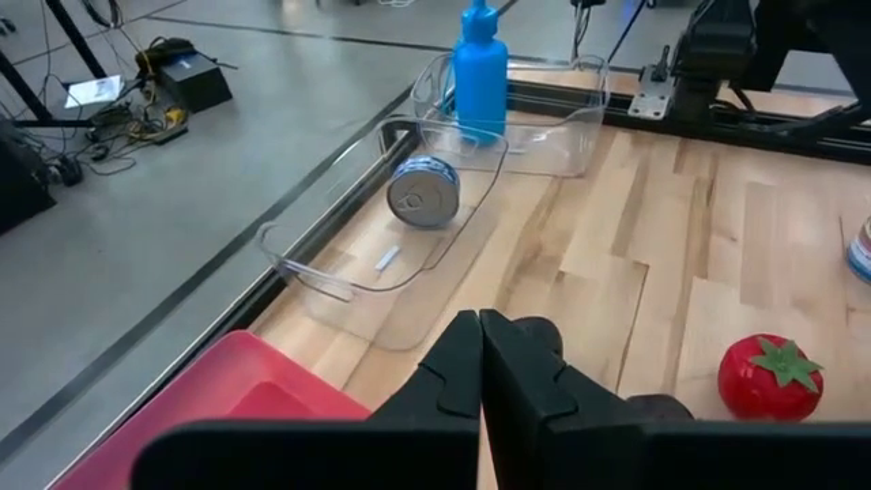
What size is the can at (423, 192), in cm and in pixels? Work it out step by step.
Actual size ≈ 8.8 cm
Endpoints: (423, 155), (423, 227)
Apparent size = 227 - 155 = 72 px
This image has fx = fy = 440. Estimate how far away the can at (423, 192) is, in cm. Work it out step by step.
Distance = focal length × actual size / apparent size = 440 × 8.8 / 72 = 53.8 cm
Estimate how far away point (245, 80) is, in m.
3.08
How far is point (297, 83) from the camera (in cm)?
297.4
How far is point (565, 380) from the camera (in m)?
0.07
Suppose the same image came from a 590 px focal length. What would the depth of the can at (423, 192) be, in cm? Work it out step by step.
Distance = focal length × actual size / apparent size = 590 × 8.8 / 72 = 72.1 cm
